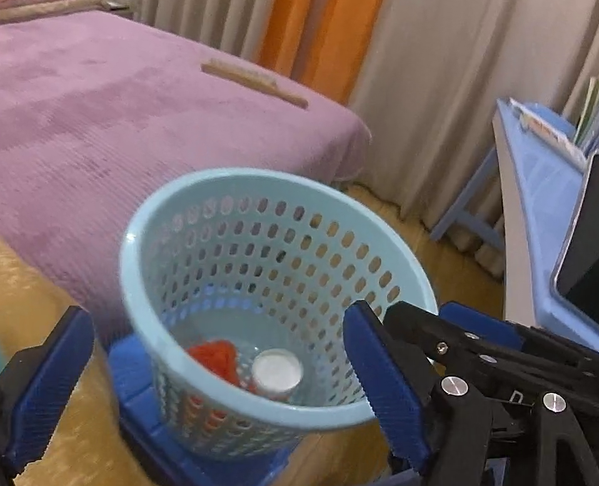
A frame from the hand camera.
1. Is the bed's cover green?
No
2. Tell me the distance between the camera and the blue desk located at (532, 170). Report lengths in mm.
From where the picture was taken, the blue desk located at (532, 170) is about 725 mm away.
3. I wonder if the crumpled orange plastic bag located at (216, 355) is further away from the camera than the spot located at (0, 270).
Yes
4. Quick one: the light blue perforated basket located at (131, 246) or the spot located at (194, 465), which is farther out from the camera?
Between the spot located at (194, 465) and the light blue perforated basket located at (131, 246), the object deeper in the scene is the spot located at (194, 465).
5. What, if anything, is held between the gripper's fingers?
Nothing
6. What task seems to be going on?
Putting items into a basket or taking them out
